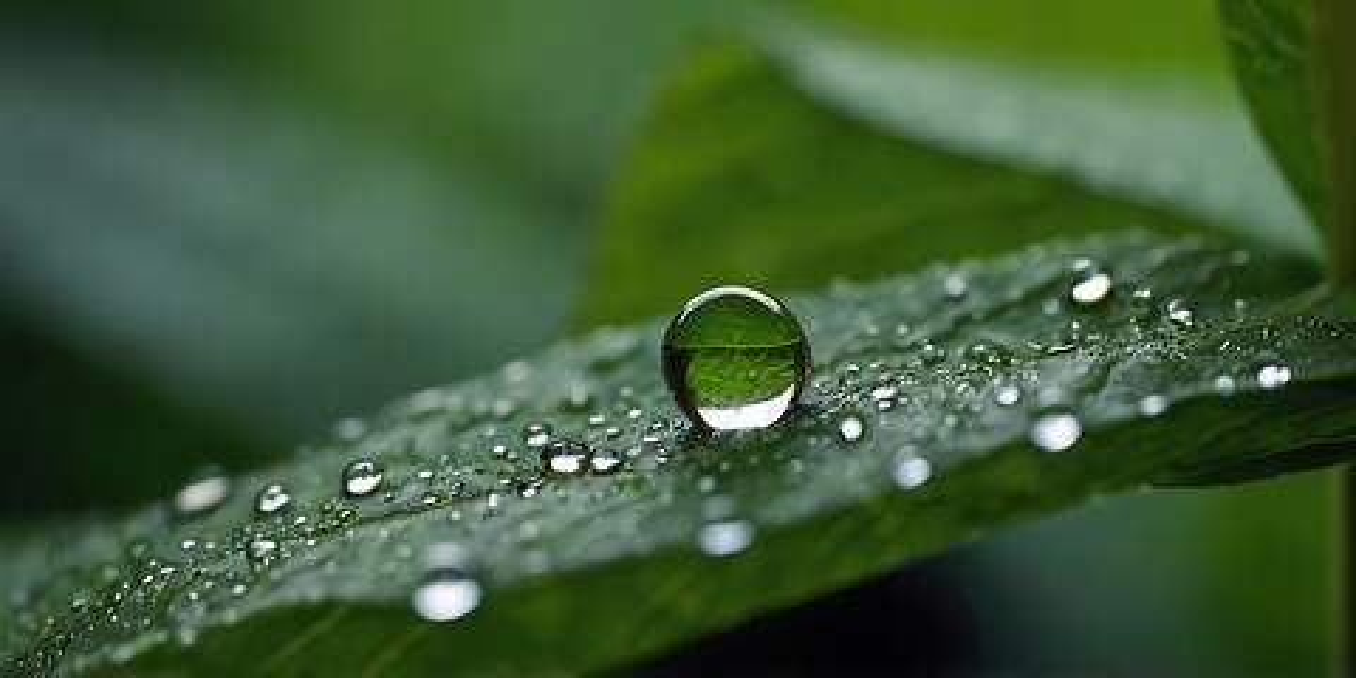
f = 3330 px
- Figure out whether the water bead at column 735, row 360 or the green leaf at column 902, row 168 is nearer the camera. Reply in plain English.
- Of the green leaf at column 902, row 168 and the water bead at column 735, row 360, the camera is closer to the water bead.
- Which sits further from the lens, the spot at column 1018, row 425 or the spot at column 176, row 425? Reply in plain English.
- When the spot at column 176, row 425 and the spot at column 1018, row 425 are compared by camera distance, the farther is the spot at column 176, row 425.
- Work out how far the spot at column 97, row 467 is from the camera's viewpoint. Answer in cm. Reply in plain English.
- In this image, the depth of the spot at column 97, row 467 is roughly 20.0 centimeters.
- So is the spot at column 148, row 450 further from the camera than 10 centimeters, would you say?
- yes
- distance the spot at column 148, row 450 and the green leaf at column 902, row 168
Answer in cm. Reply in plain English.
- Straight-line distance, the spot at column 148, row 450 to the green leaf at column 902, row 168: 6.5 centimeters.
